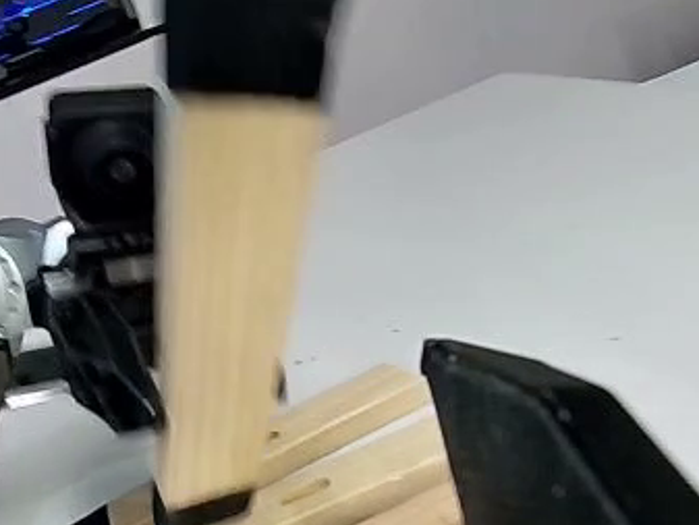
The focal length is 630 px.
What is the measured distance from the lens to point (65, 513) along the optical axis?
0.381m

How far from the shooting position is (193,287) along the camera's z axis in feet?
0.387

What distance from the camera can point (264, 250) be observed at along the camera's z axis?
0.118 m

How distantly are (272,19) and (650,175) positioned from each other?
0.571 meters

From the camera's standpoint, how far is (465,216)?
0.630 meters

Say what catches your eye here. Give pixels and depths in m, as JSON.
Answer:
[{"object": "leg", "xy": [235, 285], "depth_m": 0.120}]

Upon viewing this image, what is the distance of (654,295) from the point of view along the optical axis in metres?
0.454

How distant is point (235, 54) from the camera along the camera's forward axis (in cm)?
9.9

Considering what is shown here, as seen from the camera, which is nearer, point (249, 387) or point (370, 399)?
point (249, 387)

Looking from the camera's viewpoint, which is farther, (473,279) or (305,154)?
(473,279)

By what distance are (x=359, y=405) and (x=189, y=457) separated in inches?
10.01

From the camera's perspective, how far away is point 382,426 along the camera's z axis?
0.374 meters

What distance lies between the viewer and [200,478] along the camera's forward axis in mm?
145

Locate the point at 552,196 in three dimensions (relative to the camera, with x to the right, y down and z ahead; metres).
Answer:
(0.180, -0.058, 0.617)

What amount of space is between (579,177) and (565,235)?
109 millimetres

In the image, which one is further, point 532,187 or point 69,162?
point 532,187

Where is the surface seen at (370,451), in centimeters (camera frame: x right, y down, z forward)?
(1.2, 10.6, 35.2)

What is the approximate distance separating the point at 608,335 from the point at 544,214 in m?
0.186
